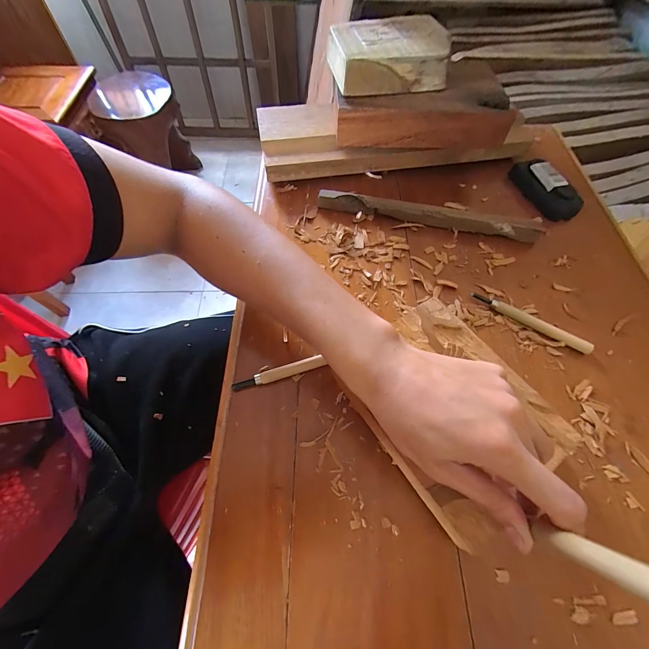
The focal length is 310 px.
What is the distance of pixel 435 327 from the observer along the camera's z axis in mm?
296

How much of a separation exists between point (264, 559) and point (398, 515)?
11.2 cm

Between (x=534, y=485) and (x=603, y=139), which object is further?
(x=603, y=139)

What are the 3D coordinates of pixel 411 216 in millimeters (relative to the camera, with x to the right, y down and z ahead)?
(115, -142, 403)

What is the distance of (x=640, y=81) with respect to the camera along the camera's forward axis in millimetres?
797

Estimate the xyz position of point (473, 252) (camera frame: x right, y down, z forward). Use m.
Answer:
(0.191, -0.092, 0.390)

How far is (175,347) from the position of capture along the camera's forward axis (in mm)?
428

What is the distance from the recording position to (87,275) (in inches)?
48.26

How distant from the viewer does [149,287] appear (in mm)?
1247

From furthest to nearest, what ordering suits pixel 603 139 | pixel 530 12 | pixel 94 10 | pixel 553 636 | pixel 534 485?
pixel 94 10, pixel 530 12, pixel 603 139, pixel 553 636, pixel 534 485

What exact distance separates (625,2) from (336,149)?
126.7cm

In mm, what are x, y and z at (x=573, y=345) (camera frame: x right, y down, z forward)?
(263, 22, 322)

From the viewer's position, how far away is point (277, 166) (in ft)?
1.387

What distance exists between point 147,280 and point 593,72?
1.588 meters

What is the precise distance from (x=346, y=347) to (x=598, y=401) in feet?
0.892

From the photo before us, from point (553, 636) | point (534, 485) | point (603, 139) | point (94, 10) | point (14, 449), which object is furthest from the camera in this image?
point (94, 10)

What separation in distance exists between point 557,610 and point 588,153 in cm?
89.3

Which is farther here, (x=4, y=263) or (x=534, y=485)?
(x=4, y=263)

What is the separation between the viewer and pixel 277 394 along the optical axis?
0.994ft

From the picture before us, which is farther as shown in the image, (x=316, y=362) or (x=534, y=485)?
(x=316, y=362)

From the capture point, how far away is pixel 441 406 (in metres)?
0.184

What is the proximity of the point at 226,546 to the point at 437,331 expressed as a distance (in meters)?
0.259

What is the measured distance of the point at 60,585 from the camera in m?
0.307
